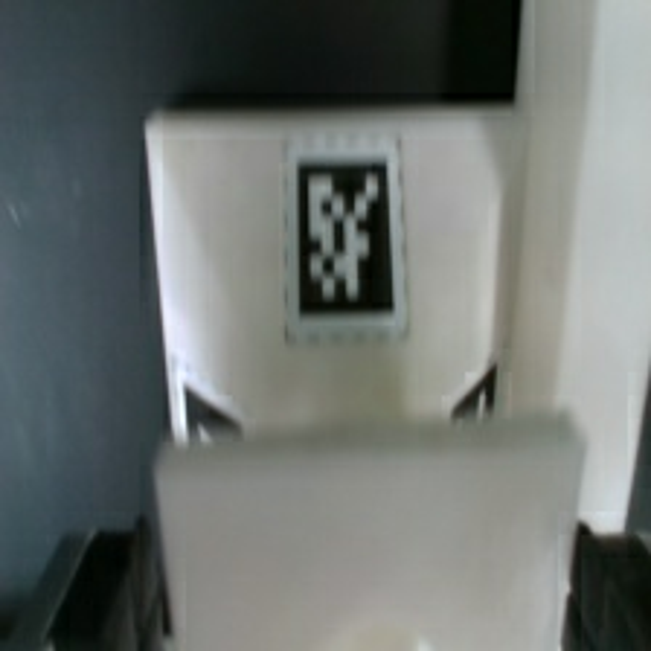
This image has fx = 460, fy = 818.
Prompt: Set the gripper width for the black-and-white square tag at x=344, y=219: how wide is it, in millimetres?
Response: roughly 25 millimetres

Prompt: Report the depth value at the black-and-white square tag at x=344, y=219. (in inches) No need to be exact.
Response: roughly 4 inches

